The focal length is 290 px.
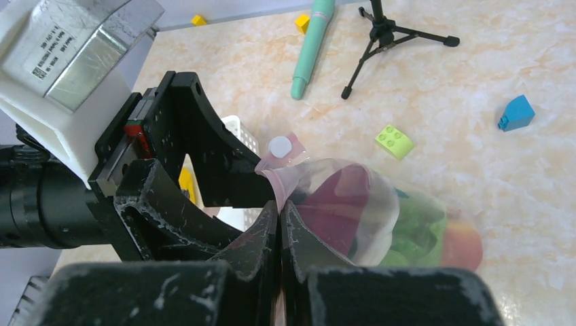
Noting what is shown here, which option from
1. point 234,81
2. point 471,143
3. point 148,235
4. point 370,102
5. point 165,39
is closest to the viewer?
point 148,235

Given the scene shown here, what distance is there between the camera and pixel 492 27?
0.459m

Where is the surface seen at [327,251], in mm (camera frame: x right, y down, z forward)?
(11, 25, 84)

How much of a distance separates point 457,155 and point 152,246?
1.377 feet

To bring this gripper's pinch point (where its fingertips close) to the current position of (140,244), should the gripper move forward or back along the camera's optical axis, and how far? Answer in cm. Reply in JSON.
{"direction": "back", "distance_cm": 3.3}

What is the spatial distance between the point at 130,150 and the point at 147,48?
90.5 cm

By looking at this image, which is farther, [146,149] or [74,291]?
[146,149]

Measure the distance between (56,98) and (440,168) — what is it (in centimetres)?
43.6

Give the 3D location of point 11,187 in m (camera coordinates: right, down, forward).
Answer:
(-0.129, 0.011, 0.135)

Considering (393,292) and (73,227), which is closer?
(393,292)

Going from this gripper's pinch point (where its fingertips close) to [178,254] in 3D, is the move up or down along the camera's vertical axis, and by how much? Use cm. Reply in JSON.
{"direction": "down", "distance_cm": 2.0}

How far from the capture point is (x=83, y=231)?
14.2 centimetres

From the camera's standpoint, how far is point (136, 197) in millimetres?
98

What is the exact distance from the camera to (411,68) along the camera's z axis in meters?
0.490

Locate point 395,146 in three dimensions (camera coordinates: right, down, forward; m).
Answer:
(0.160, -0.028, 0.436)

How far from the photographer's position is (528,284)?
0.336 meters

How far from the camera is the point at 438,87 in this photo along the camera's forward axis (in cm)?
45.9

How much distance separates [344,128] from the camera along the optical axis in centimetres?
50.0

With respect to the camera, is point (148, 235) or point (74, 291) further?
point (148, 235)

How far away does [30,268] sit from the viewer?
0.688 meters

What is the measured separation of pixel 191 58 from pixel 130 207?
2.363ft

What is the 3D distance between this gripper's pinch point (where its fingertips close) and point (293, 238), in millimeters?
54

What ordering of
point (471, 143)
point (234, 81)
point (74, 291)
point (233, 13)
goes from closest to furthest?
1. point (74, 291)
2. point (471, 143)
3. point (234, 81)
4. point (233, 13)

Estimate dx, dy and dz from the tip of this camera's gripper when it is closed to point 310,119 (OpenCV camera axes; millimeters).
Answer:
(45, -104, 385)

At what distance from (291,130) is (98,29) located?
0.458 m

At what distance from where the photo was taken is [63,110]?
0.330 feet

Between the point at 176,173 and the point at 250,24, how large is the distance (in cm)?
62.8
